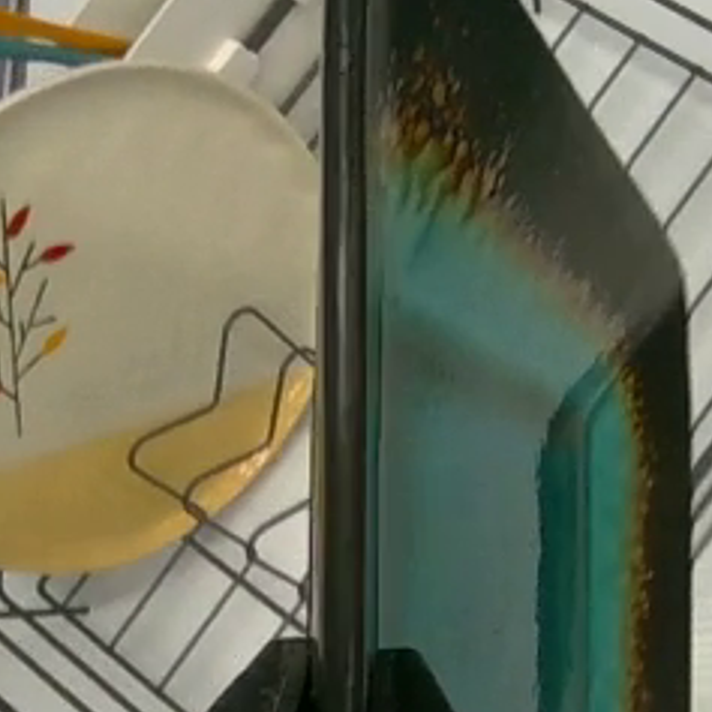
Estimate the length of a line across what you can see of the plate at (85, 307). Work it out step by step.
Physical size ~ 19.5 cm
Edge pixels: (84, 70), (84, 572)
Size in pixels = 572 - 70 = 502 px
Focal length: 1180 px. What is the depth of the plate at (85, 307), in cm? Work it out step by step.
Distance from the camera = focal length * physical size / size in pixels = 1180 * 19.5 / 502 = 45.8 cm
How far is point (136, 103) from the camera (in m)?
0.407
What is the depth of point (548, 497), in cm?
22.2
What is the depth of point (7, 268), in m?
0.410
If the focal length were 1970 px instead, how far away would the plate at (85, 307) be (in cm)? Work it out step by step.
Distance from the camera = focal length * physical size / size in pixels = 1970 * 19.5 / 502 = 76.5 cm
